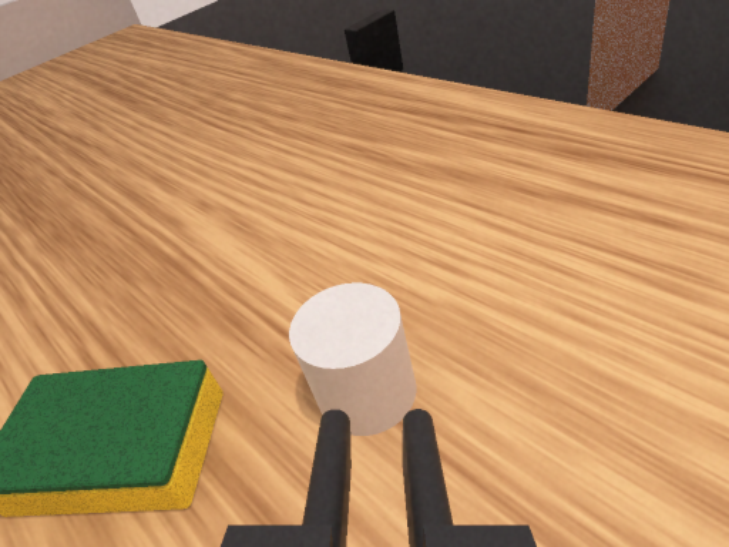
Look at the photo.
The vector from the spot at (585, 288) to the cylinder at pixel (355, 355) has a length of 16 centimeters.
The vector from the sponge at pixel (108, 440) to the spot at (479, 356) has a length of 20 centimeters.
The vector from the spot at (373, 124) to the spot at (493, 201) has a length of 19 centimeters.
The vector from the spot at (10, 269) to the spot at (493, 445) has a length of 44 centimeters.
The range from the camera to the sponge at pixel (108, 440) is 27 centimeters.
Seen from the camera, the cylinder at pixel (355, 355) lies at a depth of 25 centimeters.
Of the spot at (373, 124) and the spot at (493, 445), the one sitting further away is the spot at (373, 124).
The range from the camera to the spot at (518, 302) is 33 centimeters.
